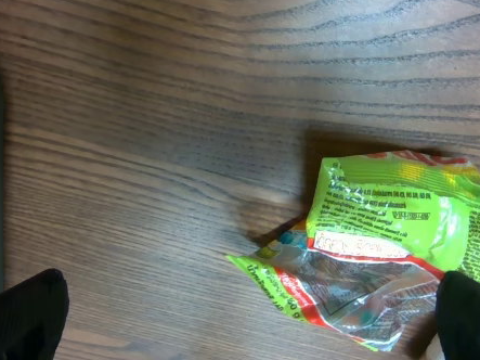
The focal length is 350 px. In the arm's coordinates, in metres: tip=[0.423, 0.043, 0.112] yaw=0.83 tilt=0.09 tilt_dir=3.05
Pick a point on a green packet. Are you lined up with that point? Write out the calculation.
Green packet: pixel (409, 222)
Spot straight below the gripper: (256, 146)
Offset right in the image ≈ 0.071 m
Offset up in the image ≈ -0.016 m
Image right, in the arm's axes = (cos(yaw), sin(yaw)) = (cos(0.83), sin(0.83)) = (0.675, 0.738)
Image up, in the arm's axes = (-sin(yaw), cos(yaw)) = (-0.738, 0.675)
Move = offset right · image right + offset up · image up = 0.071 · (0.675, 0.738) + (-0.016) · (-0.738, 0.675) = (0.060, 0.042) m
Target = tip + move = (0.423, 0.043) + (0.060, 0.042) = (0.483, 0.085) m
Length of the move = √(0.060² + 0.042²) = 0.073 m
Lined up (within 0.02 m)? 0.073 ≥ 0.02, so no
